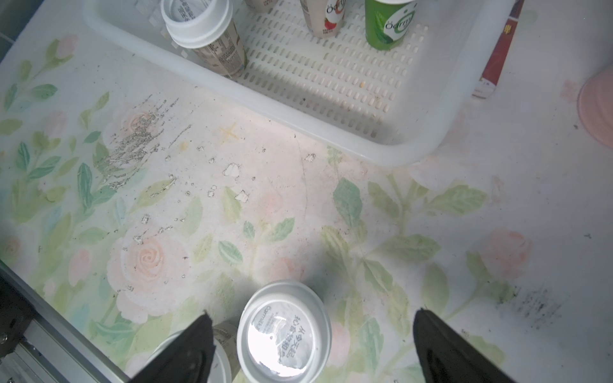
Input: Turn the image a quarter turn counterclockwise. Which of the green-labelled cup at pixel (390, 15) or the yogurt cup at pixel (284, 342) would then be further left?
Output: The green-labelled cup.
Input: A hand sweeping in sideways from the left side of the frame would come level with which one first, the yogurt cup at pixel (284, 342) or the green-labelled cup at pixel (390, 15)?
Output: The yogurt cup.
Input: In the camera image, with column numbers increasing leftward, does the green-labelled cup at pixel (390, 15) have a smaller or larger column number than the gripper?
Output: Smaller.
